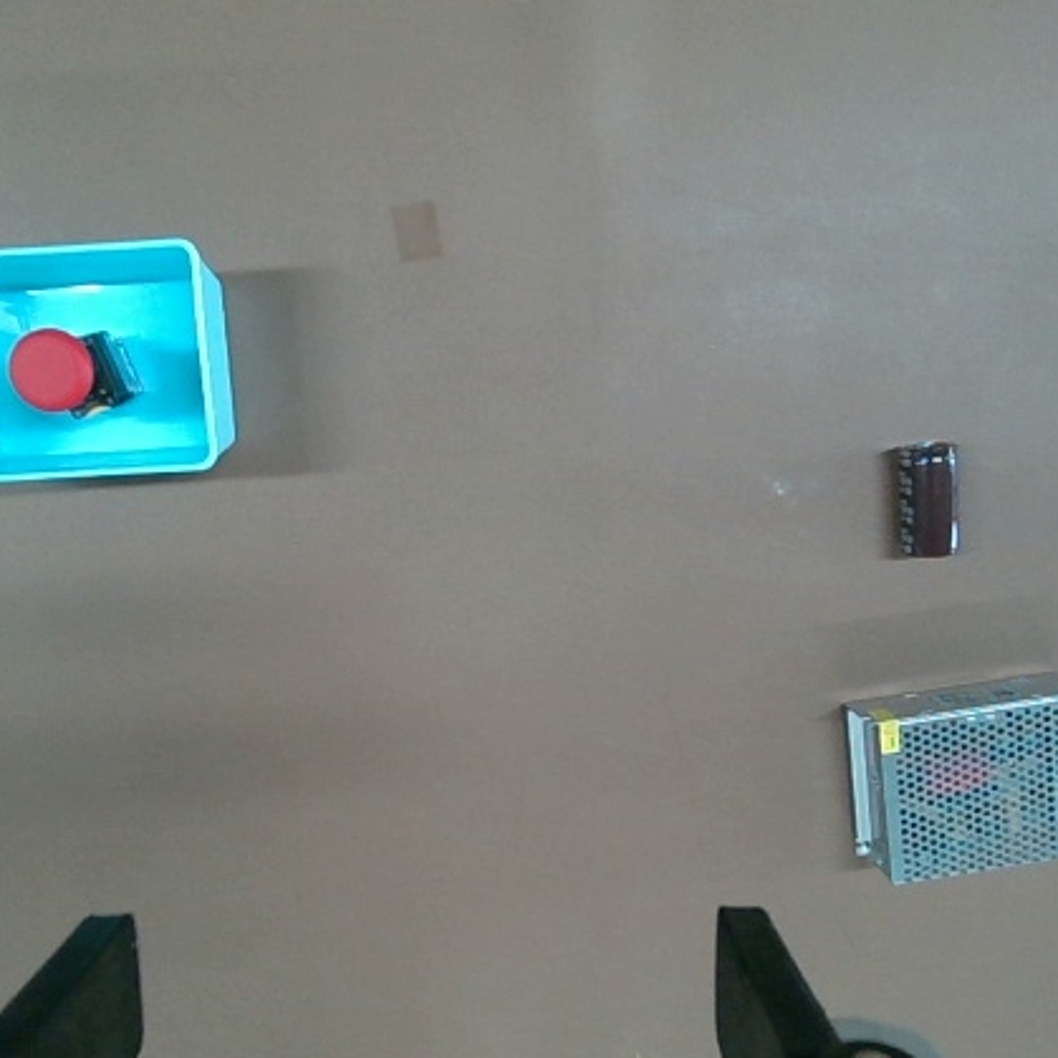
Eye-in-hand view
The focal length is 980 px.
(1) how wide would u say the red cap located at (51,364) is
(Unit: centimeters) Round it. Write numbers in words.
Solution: Four centimetres.
